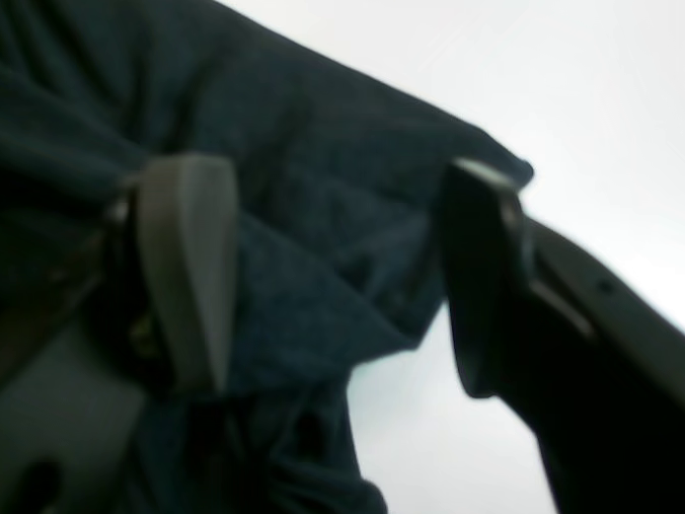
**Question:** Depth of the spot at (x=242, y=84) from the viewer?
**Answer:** 16.4cm

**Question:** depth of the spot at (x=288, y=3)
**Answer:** 19.9cm

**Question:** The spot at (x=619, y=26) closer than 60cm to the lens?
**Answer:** yes

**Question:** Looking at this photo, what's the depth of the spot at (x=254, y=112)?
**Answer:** 16.3cm

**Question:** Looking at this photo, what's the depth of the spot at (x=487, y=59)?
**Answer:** 21.8cm

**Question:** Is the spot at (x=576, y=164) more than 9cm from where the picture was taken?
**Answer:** yes

